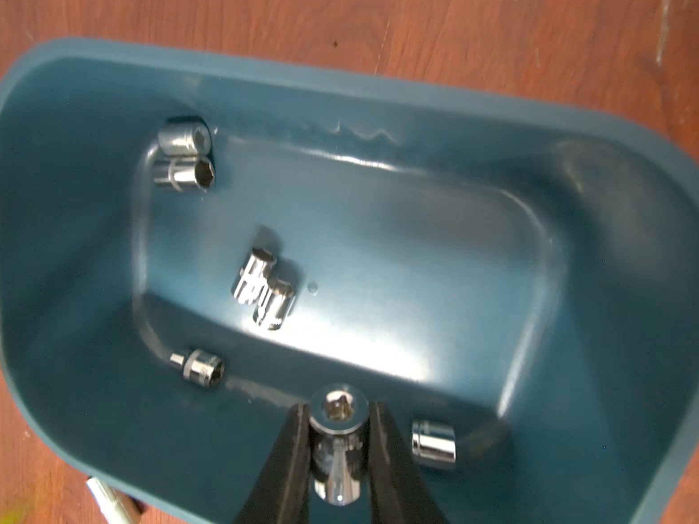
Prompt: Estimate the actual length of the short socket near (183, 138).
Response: ~2.5cm

